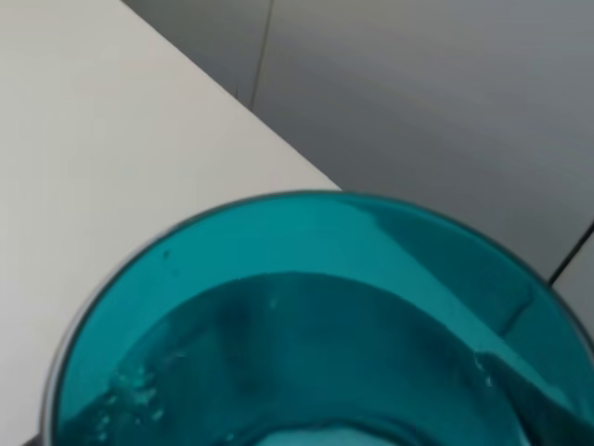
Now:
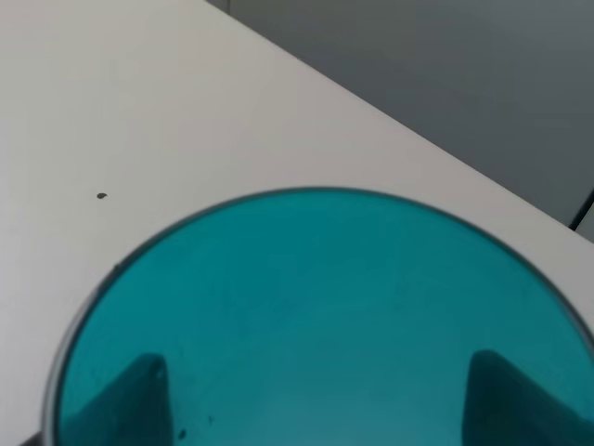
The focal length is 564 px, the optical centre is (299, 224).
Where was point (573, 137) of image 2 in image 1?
[521, 252]
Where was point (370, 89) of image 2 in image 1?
[367, 184]
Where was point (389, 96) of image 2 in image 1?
[381, 192]
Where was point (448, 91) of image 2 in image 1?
[429, 198]
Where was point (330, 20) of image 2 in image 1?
[341, 126]
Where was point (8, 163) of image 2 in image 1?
[101, 234]
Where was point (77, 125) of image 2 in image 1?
[150, 208]
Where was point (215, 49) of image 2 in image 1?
[254, 153]
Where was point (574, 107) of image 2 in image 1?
[523, 229]
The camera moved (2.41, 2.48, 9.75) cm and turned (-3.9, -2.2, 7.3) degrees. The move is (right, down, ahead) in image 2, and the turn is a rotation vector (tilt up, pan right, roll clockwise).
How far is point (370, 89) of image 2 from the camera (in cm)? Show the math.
Same point in image 1: (367, 184)
Lens distortion: small
Corrected for the turn = (367, 184) rotated by (3.9, 2.2, -7.3) degrees = (381, 135)
Shift in y = 135 - 89 = 46 px
Pixels from centre = 135 - 224 = -89 px
Depth = (focal length · move down - pixels from centre · move ahead) / shift = (564 · 2.48 - (-89) · 9.75) / 46 = (1398.72 - (-867.75)) / 46 = 2266.47 / 46 = 49.3 cm
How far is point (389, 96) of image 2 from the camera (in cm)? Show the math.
Same point in image 1: (381, 192)
Lens distortion: small
Corrected for the turn = (381, 192) rotated by (3.9, 2.2, -7.3) degrees = (397, 141)
Shift in y = 141 - 96 = 45 px
Pixels from centre = 141 - 224 = -83 px
Depth = (focal length · move down - pixels from centre · move ahead) / shift = (564 · 2.48 - (-83) · 9.75) / 45 = (1398.72 - (-809.25)) / 45 = 2207.97 / 45 = 49.1 cm
